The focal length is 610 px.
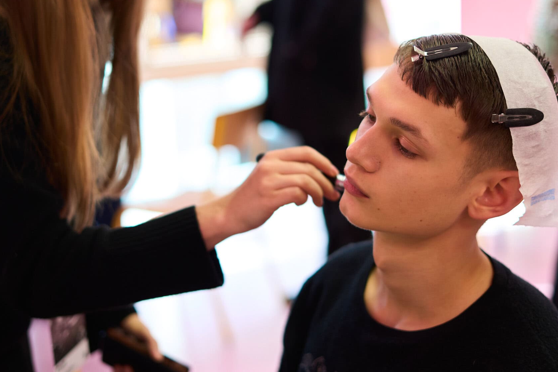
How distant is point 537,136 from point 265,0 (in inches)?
73.3

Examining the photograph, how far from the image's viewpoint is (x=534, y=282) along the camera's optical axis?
8.59ft

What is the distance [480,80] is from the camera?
73 cm

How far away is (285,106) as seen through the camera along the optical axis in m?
2.10

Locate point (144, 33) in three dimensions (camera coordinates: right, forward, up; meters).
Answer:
(-0.72, 3.26, 0.82)

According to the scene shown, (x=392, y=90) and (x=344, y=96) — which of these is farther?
(x=344, y=96)

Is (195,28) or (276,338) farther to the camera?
(195,28)

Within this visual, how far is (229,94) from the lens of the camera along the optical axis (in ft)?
14.7

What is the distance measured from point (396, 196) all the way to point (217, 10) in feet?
11.3

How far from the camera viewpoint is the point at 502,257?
2852 millimetres

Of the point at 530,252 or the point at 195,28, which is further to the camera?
the point at 195,28

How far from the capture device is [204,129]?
14.3 feet

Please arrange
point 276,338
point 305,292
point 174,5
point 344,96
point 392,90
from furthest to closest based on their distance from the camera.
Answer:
point 174,5
point 276,338
point 344,96
point 305,292
point 392,90

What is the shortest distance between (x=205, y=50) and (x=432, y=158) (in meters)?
3.21

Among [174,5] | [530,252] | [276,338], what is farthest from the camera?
[174,5]

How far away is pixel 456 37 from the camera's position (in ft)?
2.54

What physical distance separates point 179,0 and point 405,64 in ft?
11.1

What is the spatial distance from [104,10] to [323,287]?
63cm

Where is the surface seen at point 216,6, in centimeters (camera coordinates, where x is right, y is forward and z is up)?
(-41, 398, 119)

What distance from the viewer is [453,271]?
845 millimetres

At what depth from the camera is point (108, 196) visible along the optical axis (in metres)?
1.23

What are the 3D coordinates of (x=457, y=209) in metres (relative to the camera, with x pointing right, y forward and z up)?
(0.23, 0.80, -0.03)

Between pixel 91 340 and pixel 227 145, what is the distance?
4.31ft
